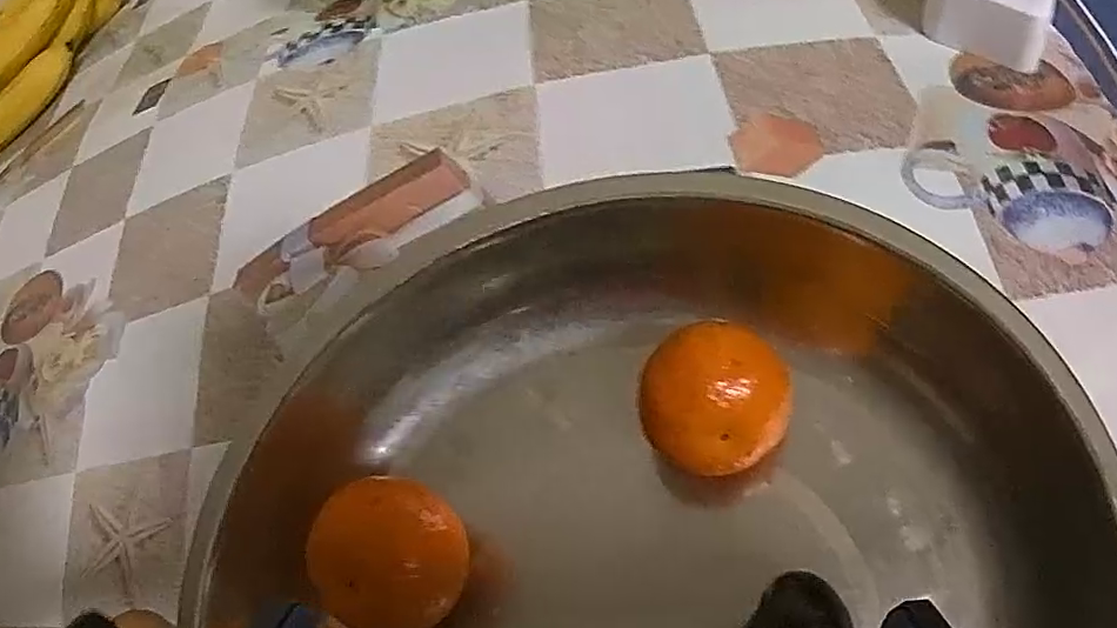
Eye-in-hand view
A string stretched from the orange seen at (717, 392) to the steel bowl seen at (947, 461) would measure 2.6 inches.
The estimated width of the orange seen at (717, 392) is 1.4 inches.
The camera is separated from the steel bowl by 6.6 inches.
